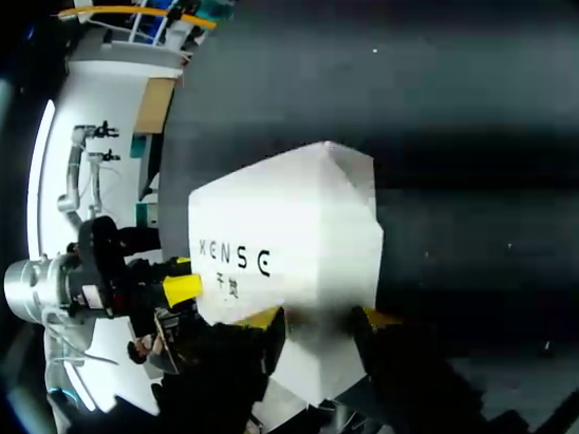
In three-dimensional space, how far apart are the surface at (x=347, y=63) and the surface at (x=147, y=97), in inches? roughly 55.1in
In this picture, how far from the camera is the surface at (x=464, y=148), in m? Roughly 0.080m from the viewpoint.
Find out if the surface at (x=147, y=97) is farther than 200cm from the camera No
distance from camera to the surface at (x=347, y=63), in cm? I'd estimate 13.1cm.
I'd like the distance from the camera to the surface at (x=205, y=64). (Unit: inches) Maybe 15.8in.
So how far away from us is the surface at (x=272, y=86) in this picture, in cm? 19.6cm or so.
